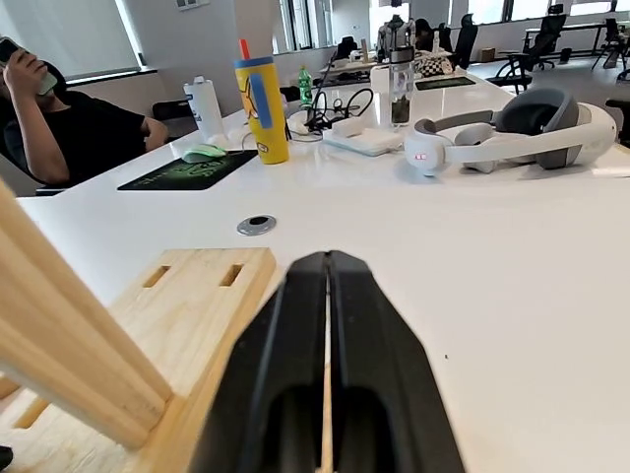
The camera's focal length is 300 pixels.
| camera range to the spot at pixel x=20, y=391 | 0.205 m. |
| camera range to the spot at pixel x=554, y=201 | 0.344 m. |
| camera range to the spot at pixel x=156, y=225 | 0.439 m. |
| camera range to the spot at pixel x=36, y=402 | 0.193 m. |
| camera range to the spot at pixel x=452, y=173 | 0.442 m. |
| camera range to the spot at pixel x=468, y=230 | 0.323 m. |
